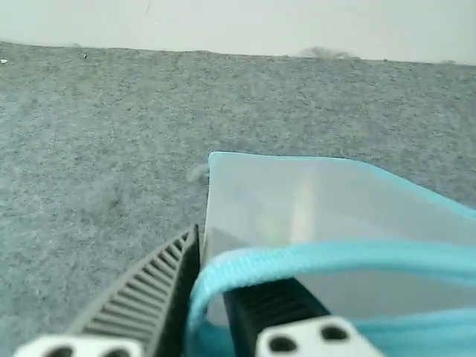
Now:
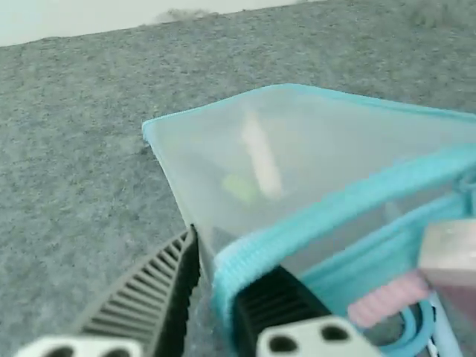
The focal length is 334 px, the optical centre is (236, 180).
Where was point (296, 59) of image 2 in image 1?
[434, 119]
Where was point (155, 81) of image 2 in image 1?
[289, 110]
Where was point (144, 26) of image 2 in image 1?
[287, 57]
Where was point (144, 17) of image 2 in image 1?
[290, 49]
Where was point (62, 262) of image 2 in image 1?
hidden
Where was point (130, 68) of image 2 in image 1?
[269, 93]
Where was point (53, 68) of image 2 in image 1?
[202, 78]
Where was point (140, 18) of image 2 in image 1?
[286, 50]
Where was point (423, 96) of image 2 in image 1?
out of view
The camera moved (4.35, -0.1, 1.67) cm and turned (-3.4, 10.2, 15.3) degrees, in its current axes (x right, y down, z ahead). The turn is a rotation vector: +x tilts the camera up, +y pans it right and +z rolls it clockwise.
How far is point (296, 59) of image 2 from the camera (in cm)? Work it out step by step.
In image 1: (434, 119)
Lens distortion: small
Without the rotation = (434, 119) rotated by (3.4, -10.2, -15.3) degrees = (340, 64)
Shift in x = 340 − 296 = 44 px
Pixels from centre = 340 − 236 = 104 px
Depth = (focal length × move right − pixels from centre × move ahead) / shift = (334 × 4.35 − 104 × 1.67) / 44 = (1452.9 − 173.68) / 44 = 1279.22 / 44 = 29.1 cm
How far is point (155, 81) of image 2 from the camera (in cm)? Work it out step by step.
In image 1: (289, 110)
Lens distortion: small
Without the rotation = (289, 110) rotated by (3.4, -10.2, -15.3) degrees = (207, 86)
Shift in x = 207 − 155 = 52 px
Pixels from centre = 207 − 236 = -29 px
Depth = (focal length × move right − pixels from centre × move ahead) / shift = (334 × 4.35 − (-29) × 1.67) / 52 = (1452.9 − (-48.43)) / 52 = 1501.33 / 52 = 28.9 cm
